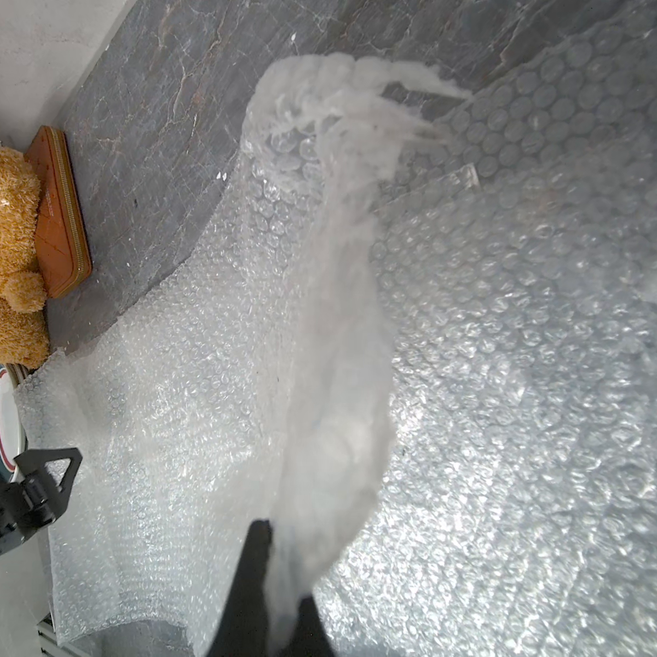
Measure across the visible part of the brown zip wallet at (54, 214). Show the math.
Real size ≈ 19.7 cm
Edge pixels: (38, 131), (70, 290)
Size in pixels = √((70 − 38)² + (290 − 131)²) = 162 px
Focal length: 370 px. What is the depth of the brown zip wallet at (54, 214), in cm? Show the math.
Depth = focal length × real size ÷ size in pixels = 370 × 19.7 ÷ 162 = 45.0 cm
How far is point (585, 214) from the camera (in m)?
0.178
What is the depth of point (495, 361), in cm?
20.4
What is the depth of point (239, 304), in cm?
31.4
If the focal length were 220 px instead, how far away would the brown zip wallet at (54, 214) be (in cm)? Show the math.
Depth = focal length × real size ÷ size in pixels = 220 × 19.7 ÷ 162 = 26.8 cm
